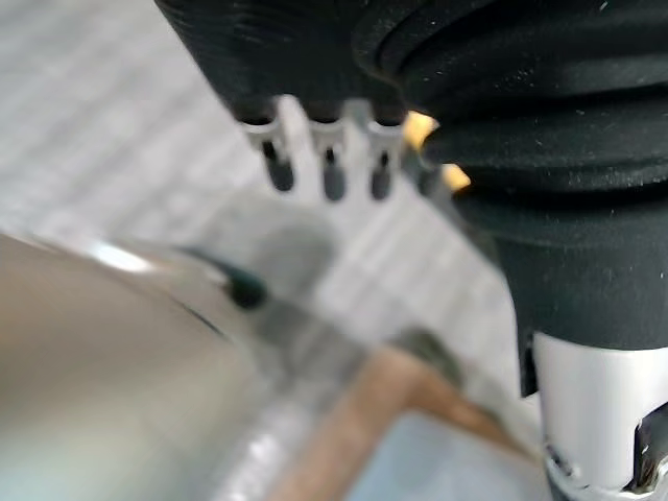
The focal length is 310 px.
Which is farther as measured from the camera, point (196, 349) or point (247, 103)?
point (196, 349)

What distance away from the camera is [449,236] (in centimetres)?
67.8

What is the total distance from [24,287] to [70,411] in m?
0.051

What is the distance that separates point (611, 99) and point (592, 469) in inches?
2.79

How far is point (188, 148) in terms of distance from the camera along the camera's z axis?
52.7 cm

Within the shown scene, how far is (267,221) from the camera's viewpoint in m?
0.560

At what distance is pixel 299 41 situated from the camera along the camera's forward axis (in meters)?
0.071

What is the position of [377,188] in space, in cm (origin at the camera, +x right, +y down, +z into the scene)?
(2.1, -4.1, 18.3)

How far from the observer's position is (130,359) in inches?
4.57

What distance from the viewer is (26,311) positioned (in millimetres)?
102

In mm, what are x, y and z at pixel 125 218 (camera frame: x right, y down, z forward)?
(-335, -62, 496)

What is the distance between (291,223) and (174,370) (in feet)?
1.490

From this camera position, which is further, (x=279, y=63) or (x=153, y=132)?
(x=153, y=132)

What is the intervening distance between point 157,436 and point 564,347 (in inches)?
4.78

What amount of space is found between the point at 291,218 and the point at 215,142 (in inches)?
7.03

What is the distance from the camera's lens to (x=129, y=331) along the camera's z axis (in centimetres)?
12.6

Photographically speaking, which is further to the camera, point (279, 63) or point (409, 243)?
point (409, 243)

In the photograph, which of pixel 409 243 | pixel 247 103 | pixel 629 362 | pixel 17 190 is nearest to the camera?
pixel 629 362

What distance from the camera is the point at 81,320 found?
0.370 feet

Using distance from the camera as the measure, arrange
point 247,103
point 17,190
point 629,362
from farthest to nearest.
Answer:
point 17,190
point 247,103
point 629,362

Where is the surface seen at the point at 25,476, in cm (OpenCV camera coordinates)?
(-7.3, 5.0, 7.2)

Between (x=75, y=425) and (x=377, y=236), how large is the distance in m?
0.564

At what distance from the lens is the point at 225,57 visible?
8.2 centimetres
